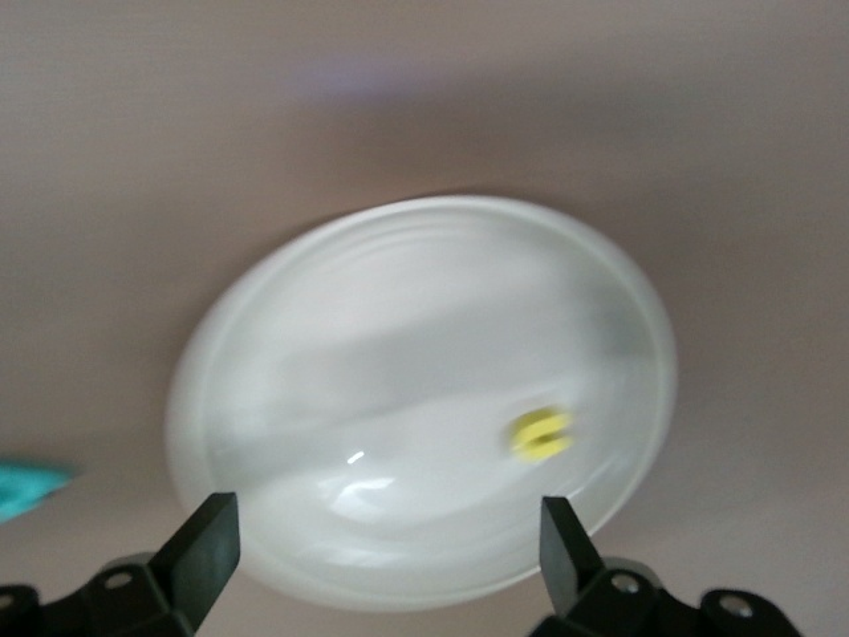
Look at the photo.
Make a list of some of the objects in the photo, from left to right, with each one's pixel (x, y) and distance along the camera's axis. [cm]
1. white plate: [389, 401], 22.3 cm
2. yellow plastic piece: [539, 434], 23.9 cm

